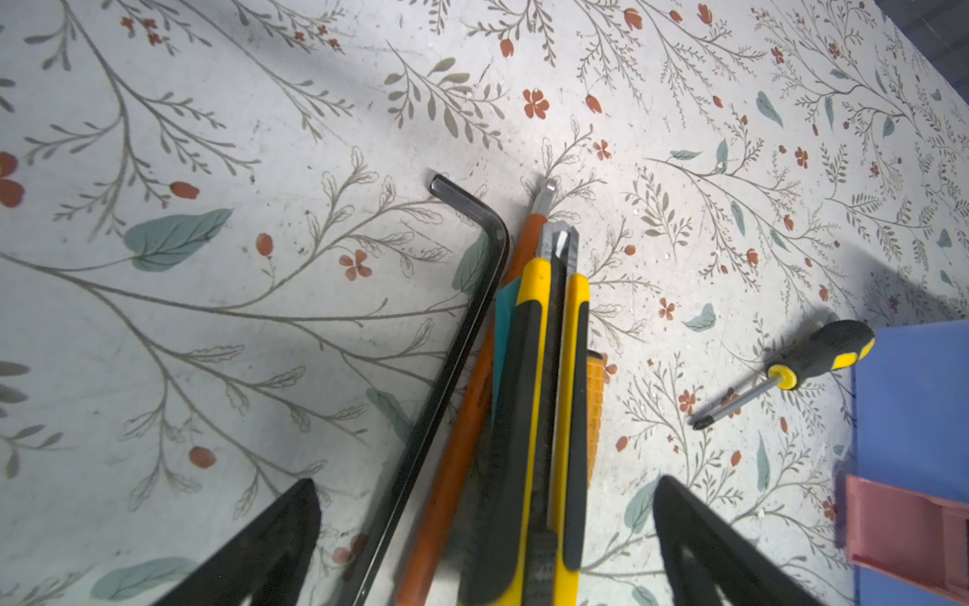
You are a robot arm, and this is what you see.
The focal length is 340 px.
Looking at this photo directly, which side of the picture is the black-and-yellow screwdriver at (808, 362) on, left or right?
Right
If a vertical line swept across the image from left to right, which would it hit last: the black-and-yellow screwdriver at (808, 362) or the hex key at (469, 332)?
The black-and-yellow screwdriver
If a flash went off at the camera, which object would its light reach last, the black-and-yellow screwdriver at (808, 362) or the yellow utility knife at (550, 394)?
The black-and-yellow screwdriver
